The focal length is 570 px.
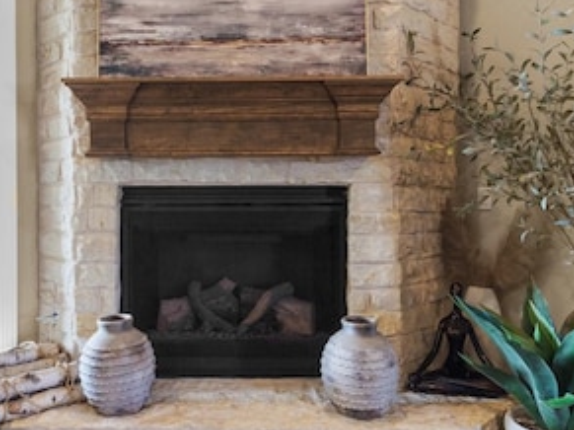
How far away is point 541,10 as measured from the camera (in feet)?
8.24

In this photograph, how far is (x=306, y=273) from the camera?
100 inches

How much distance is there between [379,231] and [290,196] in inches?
15.4

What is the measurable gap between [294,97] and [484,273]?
1.23 metres

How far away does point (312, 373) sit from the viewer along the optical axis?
2474 millimetres

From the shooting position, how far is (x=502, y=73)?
268cm

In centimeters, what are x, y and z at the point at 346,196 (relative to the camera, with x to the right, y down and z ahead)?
(24, -8, 242)

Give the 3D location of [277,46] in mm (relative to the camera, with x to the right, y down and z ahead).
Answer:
(-47, -681, 2285)

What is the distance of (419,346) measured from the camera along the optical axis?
8.40ft

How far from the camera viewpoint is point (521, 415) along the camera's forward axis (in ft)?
6.97

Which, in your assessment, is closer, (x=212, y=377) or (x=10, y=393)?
(x=10, y=393)

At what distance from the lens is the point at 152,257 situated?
2.47m

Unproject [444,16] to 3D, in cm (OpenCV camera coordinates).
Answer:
(71, -91, 265)

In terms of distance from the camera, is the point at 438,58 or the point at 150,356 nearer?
the point at 150,356

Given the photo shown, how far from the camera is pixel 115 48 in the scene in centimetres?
224

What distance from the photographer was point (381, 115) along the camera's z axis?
7.86 feet

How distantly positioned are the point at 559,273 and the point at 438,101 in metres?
0.90

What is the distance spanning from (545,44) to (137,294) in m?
2.06

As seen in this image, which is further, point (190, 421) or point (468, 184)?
point (468, 184)

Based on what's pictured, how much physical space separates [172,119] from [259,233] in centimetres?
64

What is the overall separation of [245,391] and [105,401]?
0.57 m
